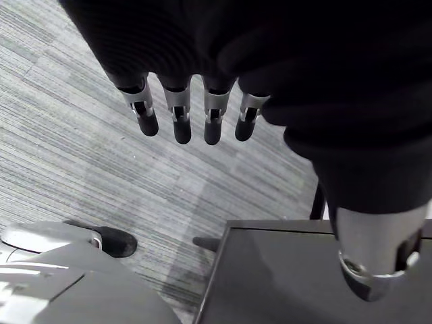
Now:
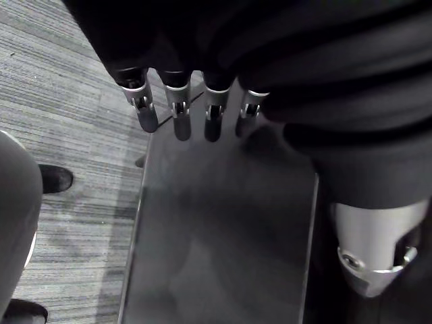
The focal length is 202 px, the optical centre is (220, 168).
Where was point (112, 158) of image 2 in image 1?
[174, 232]
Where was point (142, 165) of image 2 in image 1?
[198, 243]
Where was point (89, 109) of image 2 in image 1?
[167, 187]
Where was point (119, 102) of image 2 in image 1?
[191, 183]
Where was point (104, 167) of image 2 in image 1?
[165, 240]
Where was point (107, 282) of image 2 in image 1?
out of view
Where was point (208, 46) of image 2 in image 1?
on the gripper
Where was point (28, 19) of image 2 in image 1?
hidden
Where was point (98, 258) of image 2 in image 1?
out of view
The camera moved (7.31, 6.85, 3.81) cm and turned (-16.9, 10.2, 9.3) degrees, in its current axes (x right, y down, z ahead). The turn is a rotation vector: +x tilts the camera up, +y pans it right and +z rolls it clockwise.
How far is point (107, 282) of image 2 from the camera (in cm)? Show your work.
Match in image 1: out of view, so can't triangulate
Depth ≈ 56.6 cm
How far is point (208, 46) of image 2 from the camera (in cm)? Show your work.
Match in image 1: it moves with the camera, so can't triangulate
Depth ≈ 6.1 cm
